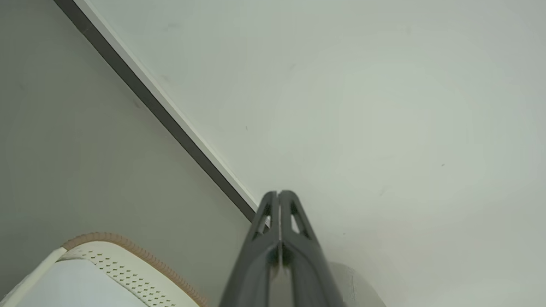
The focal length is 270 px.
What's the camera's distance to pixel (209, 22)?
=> It's roughly 23.0 in from the lens.
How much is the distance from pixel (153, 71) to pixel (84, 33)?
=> They're about 6.7 in apart.
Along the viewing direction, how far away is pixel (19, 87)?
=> I'd say 18.3 in.
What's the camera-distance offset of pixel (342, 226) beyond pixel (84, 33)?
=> The gap is 9.6 in.
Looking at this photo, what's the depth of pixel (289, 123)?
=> Estimated at 27.1 in.
